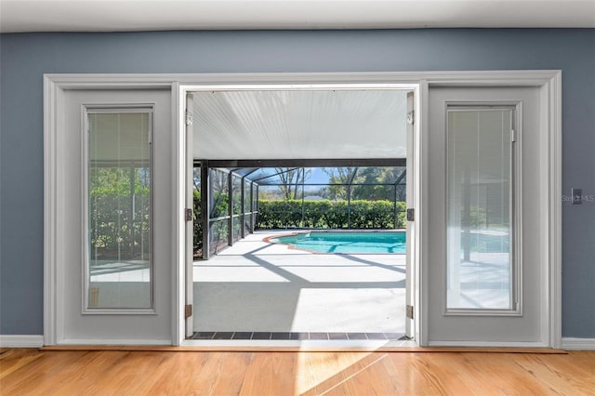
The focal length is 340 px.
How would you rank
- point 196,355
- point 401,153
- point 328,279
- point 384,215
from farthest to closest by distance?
1. point 384,215
2. point 401,153
3. point 328,279
4. point 196,355

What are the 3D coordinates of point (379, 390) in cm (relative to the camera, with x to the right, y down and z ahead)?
(47, 110, 195)

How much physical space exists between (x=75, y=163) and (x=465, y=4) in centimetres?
299

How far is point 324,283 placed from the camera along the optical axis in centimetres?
465

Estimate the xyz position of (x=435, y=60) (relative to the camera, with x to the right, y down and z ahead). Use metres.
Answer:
(1.02, -1.01, 2.53)

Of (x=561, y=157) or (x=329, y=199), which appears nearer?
(x=561, y=157)

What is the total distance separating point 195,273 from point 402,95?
4.00 m

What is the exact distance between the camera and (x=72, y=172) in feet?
8.58

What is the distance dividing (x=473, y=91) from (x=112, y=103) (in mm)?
2737

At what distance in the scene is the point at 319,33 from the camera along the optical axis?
253cm

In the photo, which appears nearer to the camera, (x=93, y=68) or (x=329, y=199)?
(x=93, y=68)

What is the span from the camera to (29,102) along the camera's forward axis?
2564 millimetres

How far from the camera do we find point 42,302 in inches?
100

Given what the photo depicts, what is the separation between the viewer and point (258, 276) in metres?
5.13

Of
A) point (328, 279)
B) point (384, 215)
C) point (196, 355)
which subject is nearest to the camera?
point (196, 355)

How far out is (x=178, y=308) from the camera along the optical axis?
2537 millimetres

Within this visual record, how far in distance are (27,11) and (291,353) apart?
2.96 metres

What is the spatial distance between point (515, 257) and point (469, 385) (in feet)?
3.49

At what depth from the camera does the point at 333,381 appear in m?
2.05

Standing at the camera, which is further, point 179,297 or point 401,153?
point 401,153

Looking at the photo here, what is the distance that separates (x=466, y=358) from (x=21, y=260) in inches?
130

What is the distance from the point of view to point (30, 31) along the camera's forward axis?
2.55 meters

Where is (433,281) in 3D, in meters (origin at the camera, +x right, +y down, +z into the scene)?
(1.02, 0.62, 2.55)
